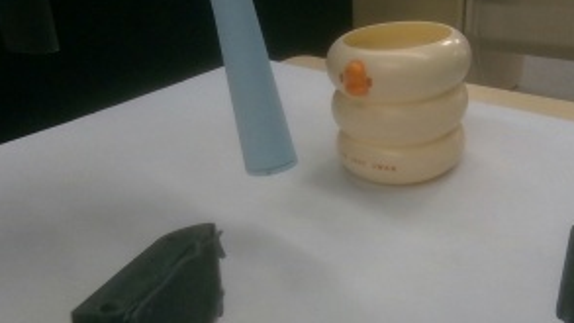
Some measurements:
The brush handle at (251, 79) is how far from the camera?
Around 22.8 cm.
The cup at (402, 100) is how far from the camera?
Around 28.2 cm.
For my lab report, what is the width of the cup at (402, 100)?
I'd estimate 9.7 cm.
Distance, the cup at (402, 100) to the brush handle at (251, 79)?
About 10.3 cm, straight-line.
